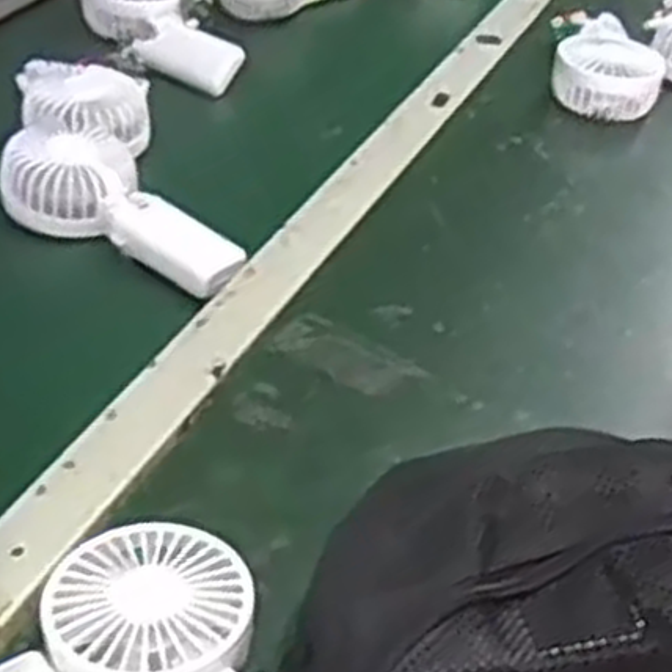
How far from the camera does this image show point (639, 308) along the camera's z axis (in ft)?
2.553

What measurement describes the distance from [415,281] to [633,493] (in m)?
0.269

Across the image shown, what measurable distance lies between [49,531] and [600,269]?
42.1cm

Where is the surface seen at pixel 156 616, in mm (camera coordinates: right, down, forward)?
(-76, 118, 497)

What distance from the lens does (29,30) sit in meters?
1.053

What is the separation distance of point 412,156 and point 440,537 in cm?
43.6

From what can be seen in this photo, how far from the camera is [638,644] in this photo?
494 millimetres

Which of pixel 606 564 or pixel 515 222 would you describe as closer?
pixel 606 564

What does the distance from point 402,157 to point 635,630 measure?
0.469 m

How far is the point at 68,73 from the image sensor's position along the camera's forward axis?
2.999 feet

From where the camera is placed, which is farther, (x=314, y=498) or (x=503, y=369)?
(x=503, y=369)

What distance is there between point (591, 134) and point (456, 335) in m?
0.308

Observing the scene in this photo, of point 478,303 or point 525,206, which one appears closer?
point 478,303

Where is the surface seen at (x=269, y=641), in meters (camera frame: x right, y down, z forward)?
(-0.031, 0.140, 0.539)

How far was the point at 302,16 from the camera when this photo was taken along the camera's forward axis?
45.53 inches

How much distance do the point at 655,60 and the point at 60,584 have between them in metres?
0.700

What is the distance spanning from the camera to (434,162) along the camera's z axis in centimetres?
89.1

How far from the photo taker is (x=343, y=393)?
68.7 centimetres

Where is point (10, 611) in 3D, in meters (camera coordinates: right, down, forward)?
(-0.149, 0.126, 0.543)

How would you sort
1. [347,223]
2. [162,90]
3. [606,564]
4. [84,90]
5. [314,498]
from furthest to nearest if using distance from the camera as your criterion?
[162,90], [84,90], [347,223], [314,498], [606,564]

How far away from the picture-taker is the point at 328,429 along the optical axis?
0.664 metres

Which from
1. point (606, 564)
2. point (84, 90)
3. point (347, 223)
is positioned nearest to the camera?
point (606, 564)

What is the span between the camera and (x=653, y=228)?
86.2 centimetres
